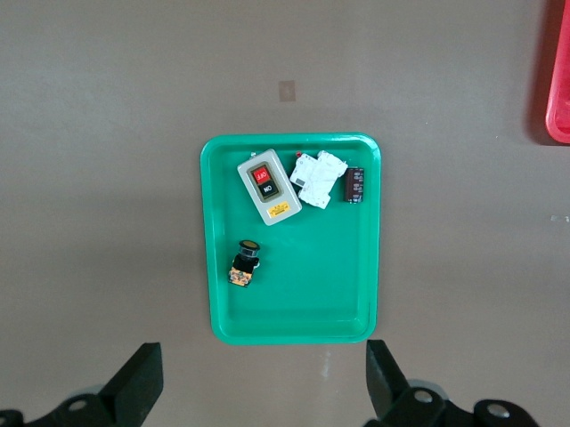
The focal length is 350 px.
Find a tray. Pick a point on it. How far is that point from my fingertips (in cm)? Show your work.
Where the fingertips would meet: pixel (266, 347), depth ≈ 16.4 cm
Tray: pixel (312, 294), depth ≈ 57.0 cm
Ahead = object depth - fingertip depth = 57.0 - 16.4 = 40.6 cm
Right of the fingertips ≈ 5.1 cm
Down from the fingertips ≈ 6.4 cm
Distance = √(ahead² + right² + down²) = √(40.6² + 5.1² + 6.4²) = 41.4 cm
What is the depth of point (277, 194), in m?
0.486
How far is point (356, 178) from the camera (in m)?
0.506
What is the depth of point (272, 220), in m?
0.495
